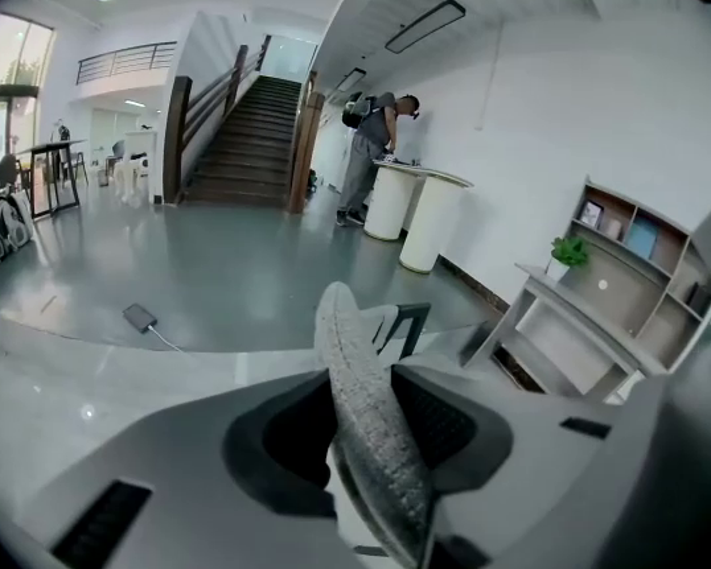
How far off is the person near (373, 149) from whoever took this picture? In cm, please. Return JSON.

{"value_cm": 176}

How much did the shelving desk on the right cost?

Can't tell its price from the photo.

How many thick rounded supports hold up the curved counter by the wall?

The counter stands on two thick rounded supports.

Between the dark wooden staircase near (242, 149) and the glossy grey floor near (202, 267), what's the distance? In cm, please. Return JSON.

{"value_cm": 236}

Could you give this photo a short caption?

Gripper's view of a bright lobby with stairs

